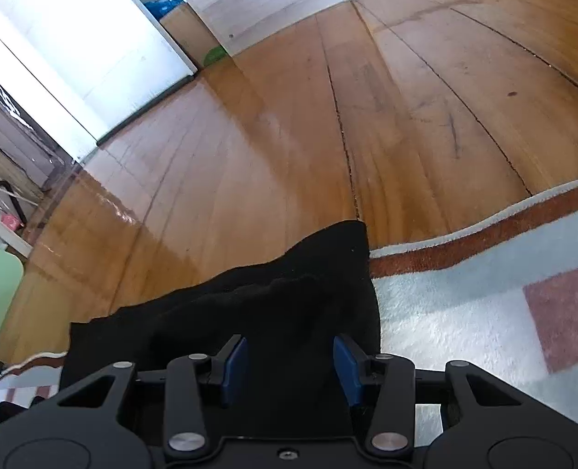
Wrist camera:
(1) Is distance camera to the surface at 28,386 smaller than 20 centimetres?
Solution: No
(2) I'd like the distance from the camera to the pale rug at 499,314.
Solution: 15.9 centimetres
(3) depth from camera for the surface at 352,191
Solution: 30.1 centimetres
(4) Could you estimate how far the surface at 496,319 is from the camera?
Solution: 15.8 centimetres
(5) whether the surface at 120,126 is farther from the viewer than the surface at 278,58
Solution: Yes
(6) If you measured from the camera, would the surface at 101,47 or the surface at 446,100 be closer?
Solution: The surface at 446,100
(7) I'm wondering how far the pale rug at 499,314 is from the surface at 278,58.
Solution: 73.0 centimetres
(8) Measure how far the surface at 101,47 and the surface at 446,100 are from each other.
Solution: 129.5 centimetres
